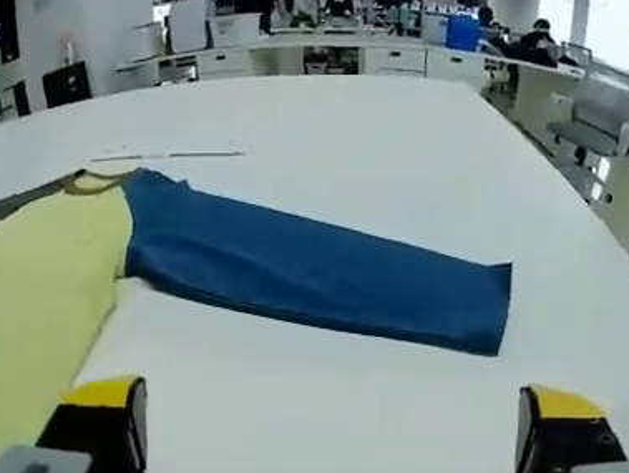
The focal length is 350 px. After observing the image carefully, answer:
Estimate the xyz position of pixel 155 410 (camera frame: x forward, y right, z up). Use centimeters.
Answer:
(17.3, -9.4, -10.3)

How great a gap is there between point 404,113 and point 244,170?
0.352 meters

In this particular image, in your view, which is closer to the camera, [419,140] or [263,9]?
[419,140]

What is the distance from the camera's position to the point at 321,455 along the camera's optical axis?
0.506 feet

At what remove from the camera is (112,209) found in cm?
35.3

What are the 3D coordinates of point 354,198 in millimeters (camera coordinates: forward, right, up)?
(361, 41, 39)

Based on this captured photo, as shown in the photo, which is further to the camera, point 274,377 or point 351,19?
point 351,19

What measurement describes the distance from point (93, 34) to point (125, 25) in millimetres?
408

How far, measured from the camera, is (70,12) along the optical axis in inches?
71.51

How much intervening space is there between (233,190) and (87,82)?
8.589ft

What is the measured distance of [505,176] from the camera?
398mm

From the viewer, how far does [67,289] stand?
25.0cm

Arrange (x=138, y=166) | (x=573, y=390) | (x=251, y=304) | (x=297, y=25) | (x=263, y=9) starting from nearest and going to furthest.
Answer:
(x=573, y=390) < (x=251, y=304) < (x=138, y=166) < (x=263, y=9) < (x=297, y=25)

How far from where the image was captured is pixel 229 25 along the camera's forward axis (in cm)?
200.5

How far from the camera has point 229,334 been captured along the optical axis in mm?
223

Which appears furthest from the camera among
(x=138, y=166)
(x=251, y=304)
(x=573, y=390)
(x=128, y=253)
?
(x=138, y=166)

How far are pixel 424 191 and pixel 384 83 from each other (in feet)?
1.970

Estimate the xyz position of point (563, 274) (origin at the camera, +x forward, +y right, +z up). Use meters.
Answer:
(0.246, 0.214, -0.036)

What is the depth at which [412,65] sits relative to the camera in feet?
6.522

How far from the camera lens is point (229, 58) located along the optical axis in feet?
6.825

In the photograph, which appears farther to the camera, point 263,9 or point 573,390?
point 263,9

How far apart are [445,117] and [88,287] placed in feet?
2.053

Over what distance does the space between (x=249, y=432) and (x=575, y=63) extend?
4021mm
